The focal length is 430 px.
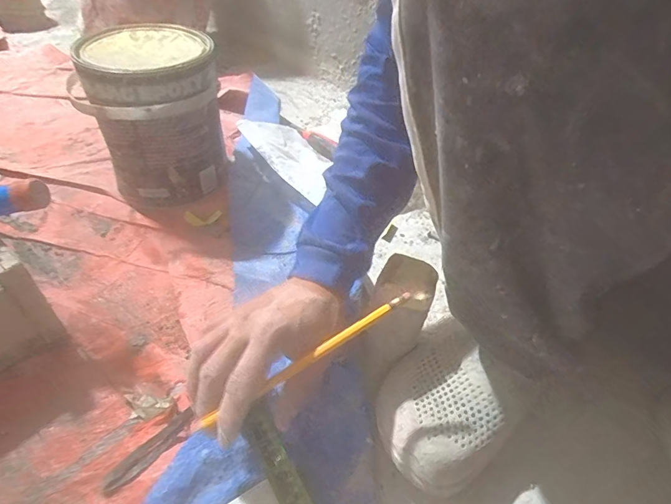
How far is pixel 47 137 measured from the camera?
69.8cm

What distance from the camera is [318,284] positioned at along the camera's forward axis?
1.129ft

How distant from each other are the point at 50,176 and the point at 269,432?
1.670 feet

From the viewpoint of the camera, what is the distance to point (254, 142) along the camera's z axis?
625 millimetres

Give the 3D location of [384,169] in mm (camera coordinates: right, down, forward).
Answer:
(41, -70, 361)

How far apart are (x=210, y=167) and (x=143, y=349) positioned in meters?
0.276

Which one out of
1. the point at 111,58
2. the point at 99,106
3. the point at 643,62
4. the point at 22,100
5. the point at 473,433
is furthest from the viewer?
the point at 22,100

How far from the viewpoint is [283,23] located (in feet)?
2.919

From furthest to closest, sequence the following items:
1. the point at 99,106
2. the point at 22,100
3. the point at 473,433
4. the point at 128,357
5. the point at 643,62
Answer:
the point at 22,100 > the point at 99,106 > the point at 128,357 > the point at 473,433 > the point at 643,62

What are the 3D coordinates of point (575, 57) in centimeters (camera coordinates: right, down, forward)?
(7.5, -6.0, 13.2)

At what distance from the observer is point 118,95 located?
0.480m

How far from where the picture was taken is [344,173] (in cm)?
36.9

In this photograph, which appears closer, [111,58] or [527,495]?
[527,495]

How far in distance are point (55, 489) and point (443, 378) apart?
13.15 inches

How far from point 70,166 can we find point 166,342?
0.374 metres

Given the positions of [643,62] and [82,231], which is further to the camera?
[82,231]

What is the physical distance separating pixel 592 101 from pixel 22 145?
0.794 m

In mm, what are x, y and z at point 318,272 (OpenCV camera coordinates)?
(-14, 17, 349)

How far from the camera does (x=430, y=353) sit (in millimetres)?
416

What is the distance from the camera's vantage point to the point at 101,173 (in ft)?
2.106

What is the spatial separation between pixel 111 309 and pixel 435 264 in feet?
1.275

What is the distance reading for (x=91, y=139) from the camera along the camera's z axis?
710 millimetres
